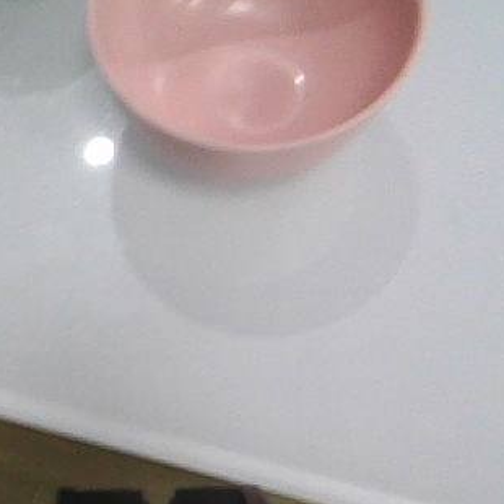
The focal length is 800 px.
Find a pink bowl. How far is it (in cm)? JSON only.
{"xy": [244, 57], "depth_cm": 37.5}
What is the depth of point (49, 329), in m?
0.342
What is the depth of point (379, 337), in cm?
33.6
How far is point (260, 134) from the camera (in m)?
0.363
